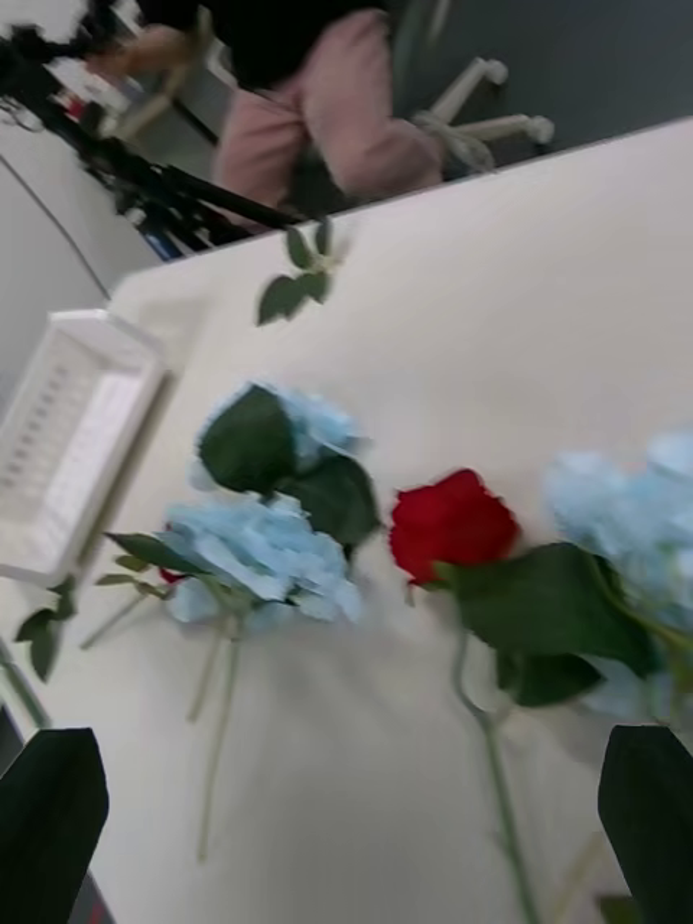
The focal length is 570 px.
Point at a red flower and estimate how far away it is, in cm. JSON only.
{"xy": [461, 517], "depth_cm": 33.4}
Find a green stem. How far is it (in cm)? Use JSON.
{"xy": [511, 842], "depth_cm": 29.7}
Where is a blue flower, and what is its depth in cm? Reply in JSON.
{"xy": [277, 553], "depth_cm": 38.2}
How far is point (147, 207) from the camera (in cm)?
111.1
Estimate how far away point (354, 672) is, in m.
0.41
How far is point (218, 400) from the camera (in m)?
0.69
